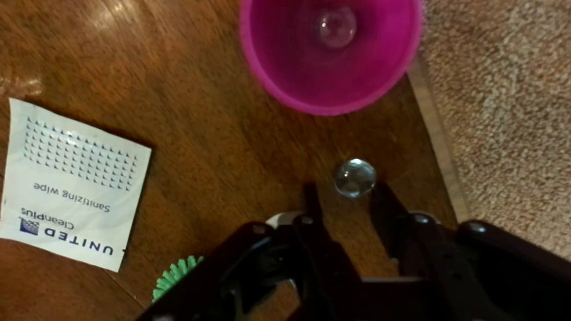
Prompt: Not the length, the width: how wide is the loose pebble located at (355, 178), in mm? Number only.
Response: 21

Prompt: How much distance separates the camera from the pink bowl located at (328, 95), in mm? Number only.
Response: 128

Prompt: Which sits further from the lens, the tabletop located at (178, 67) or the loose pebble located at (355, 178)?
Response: loose pebble

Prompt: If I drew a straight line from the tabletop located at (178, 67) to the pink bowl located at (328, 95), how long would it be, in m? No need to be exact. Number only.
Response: 0.07

